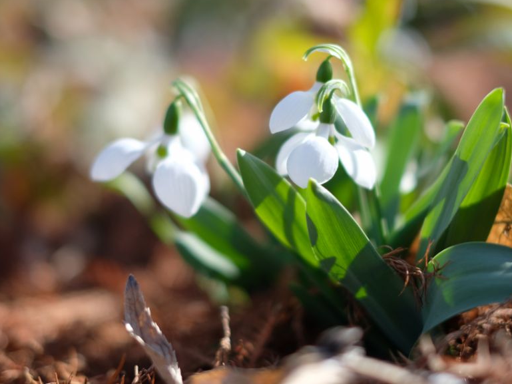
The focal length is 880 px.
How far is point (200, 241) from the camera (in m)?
0.351
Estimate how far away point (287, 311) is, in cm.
32.1
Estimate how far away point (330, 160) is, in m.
0.263
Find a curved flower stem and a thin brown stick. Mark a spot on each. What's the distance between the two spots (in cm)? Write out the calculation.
Curved flower stem: pixel (350, 72), depth ≈ 28.3 cm
Thin brown stick: pixel (224, 339), depth ≈ 29.9 cm
Gap across the image ≈ 9.8 cm
Depth gap = 29.9 − 28.3 = 1.6 cm
Straight-line distance = √(gap across the image² + depth gap²) = √(9.8² + 1.6²) = 9.9 cm
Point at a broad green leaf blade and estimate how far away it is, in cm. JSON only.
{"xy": [360, 268], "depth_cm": 28.0}
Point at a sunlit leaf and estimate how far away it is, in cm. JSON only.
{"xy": [463, 168], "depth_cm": 27.4}
